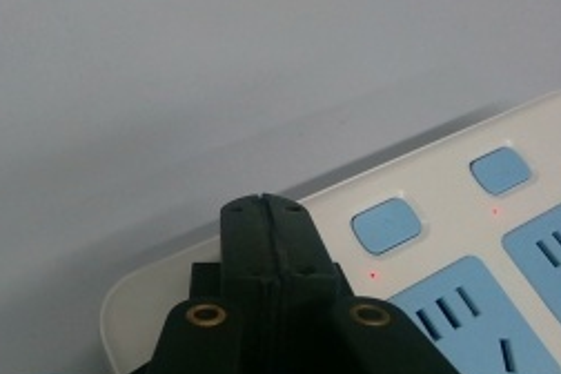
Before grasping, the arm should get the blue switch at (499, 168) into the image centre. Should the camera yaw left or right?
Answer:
right
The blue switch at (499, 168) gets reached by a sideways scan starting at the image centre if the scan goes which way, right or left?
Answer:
right
